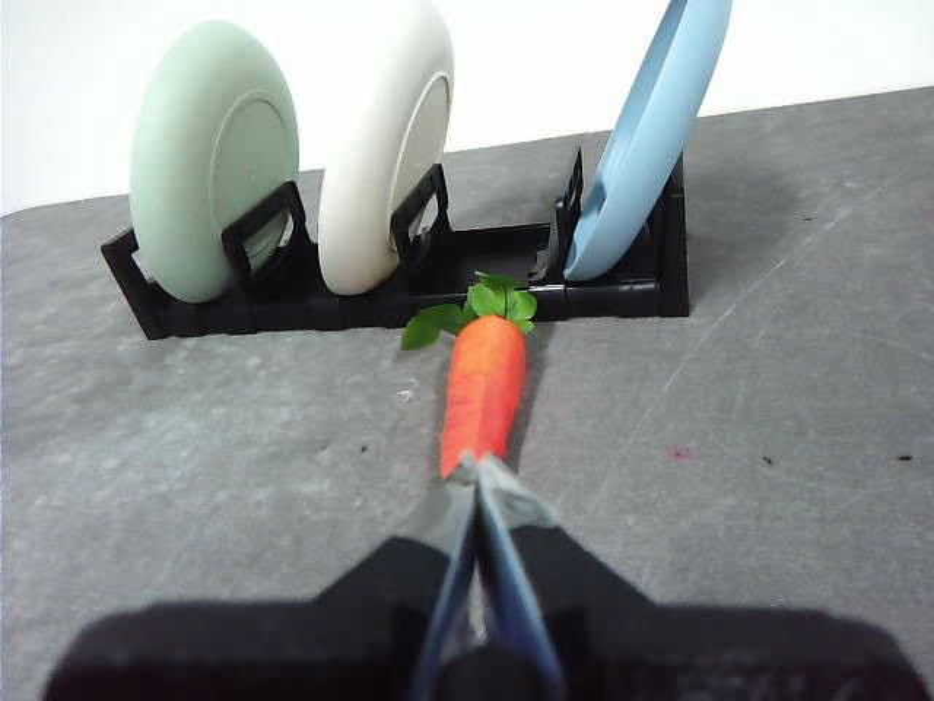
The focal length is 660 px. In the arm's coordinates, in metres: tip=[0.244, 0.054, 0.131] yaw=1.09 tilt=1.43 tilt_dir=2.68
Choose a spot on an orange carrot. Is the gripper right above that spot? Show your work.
Orange carrot: pixel (488, 358)
Going straight down, the gripper lands: below the image
Offset right in the image ≈ -0.006 m
Offset up in the image ≈ 0.186 m
Image right, in the arm's axes = (cos(yaw), sin(yaw)) = (cos(1.09), sin(1.09)) = (0.462, 0.887)
Image up, in the arm's axes = (-sin(yaw), cos(yaw)) = (-0.887, 0.462)
Move = offset right × image right + offset up × image up = -0.006 × (0.462, 0.887) + 0.186 × (-0.887, 0.462) = (-0.168, 0.081) m
Goal = tip + move = (0.244, 0.054) + (-0.168, 0.081) = (0.076, 0.135) m
Length of the move = √((-0.168)² + 0.081²) = 0.187 m
Lined up (within 0.02 m)? 0.187 ≥ 0.02, so no
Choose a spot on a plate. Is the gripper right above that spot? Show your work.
Plate: pixel (215, 139)
Going straight down, the gripper lands: below the image
Offset right in the image ≈ -0.163 m
Offset up in the image ≈ 0.326 m
Image right, in the arm's axes = (cos(yaw), sin(yaw)) = (cos(1.09), sin(1.09)) = (0.462, 0.887)
Image up, in the arm's axes = (-sin(yaw), cos(yaw)) = (-0.887, 0.462)
Move = offset right × image right + offset up × image up = -0.163 × (0.462, 0.887) + 0.326 × (-0.887, 0.462) = (-0.364, 0.006) m
Goal = tip + move = (0.244, 0.054) + (-0.364, 0.006) = (-0.120, 0.060) m
Length of the move = √((-0.364)² + 0.006²) = 0.364 m
Lined up (within 0.02 m)? 0.364 ≥ 0.02, so no
